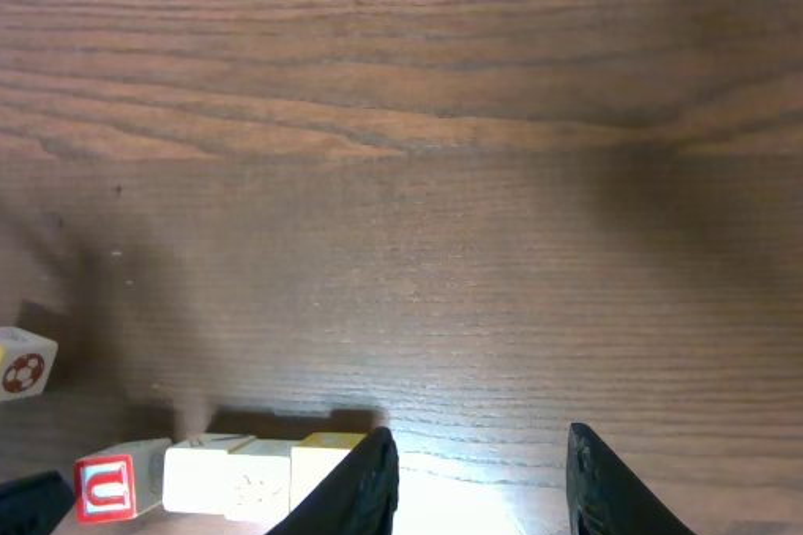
**Question:** how far is the block located at (11, 352) off the gripper centerline, left or right? Give it in cm. Number only. Positive means right.
**Answer:** -23.0

**Question:** how far is the block located at (11, 352) in front of gripper along the direction its pointing
Give it in cm. Number only.
**Answer:** 14.1

